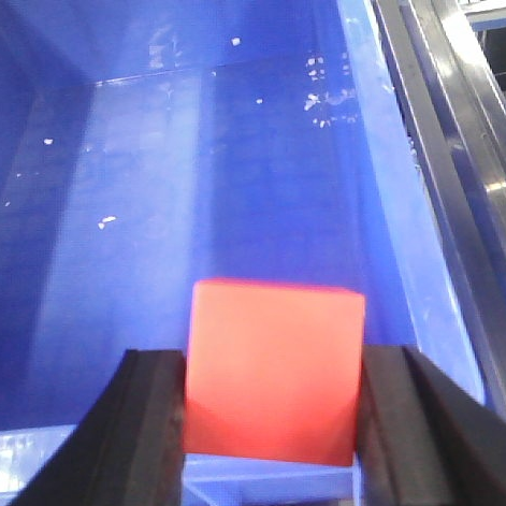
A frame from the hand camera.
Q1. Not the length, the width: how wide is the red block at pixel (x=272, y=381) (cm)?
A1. around 3.4 cm

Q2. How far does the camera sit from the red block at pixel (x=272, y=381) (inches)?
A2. around 4.2 in

